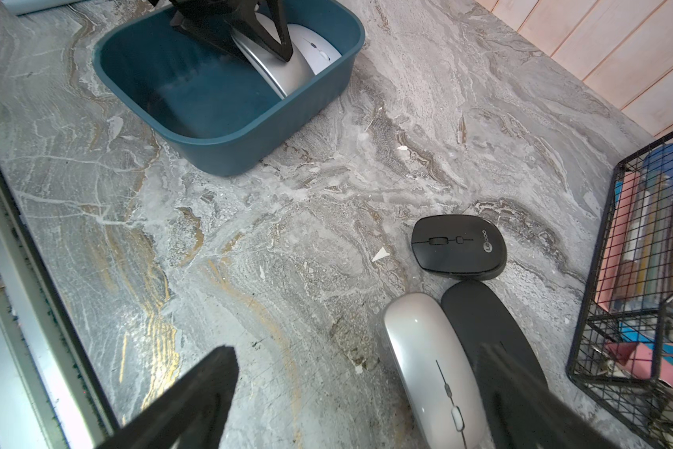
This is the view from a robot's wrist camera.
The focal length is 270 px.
**To extend this photo's scene beyond the gripper, continuing away from the glossy silver computer mouse seen at 435,372, should I add canvas on the right or left edge?**
Left

**Of the two sideways gaps around the matte black mouse seen at 480,318, is the gap to the left border the larger one?**
Yes

**In which direction, right or left, would the matte black mouse seen at 480,318 travel across the frame if it were taken away from the middle?**
Right

